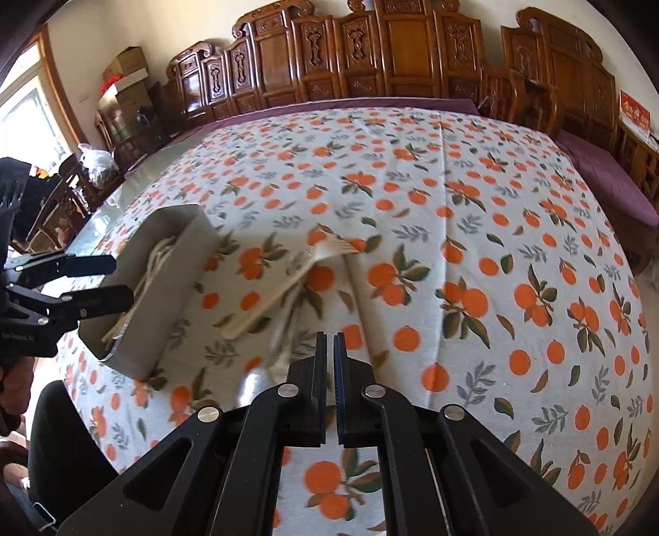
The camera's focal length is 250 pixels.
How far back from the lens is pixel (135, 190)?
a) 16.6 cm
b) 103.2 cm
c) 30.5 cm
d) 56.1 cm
d
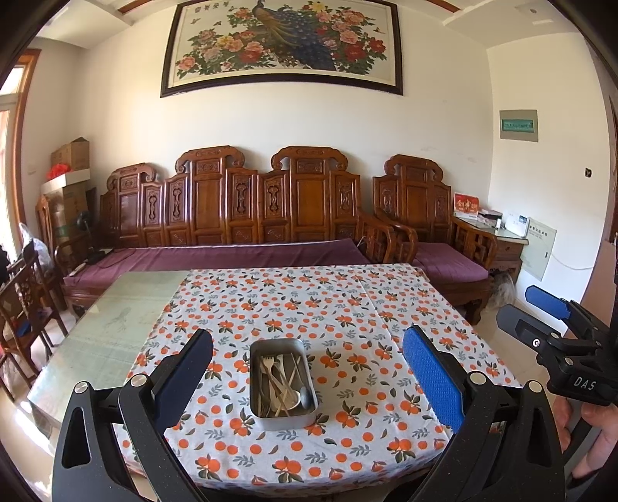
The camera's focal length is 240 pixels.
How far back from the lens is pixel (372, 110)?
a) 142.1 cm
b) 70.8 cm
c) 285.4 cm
a
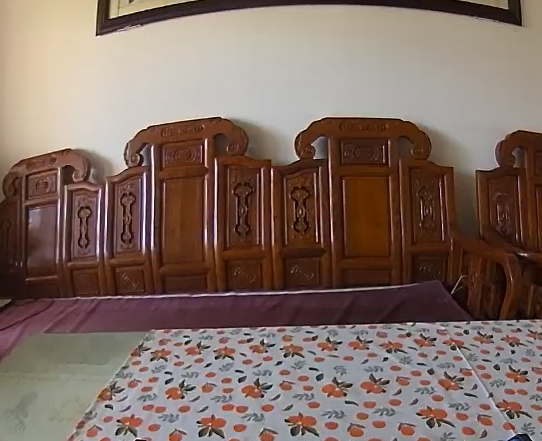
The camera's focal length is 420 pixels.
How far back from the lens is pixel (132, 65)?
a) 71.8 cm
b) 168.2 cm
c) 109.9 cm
b
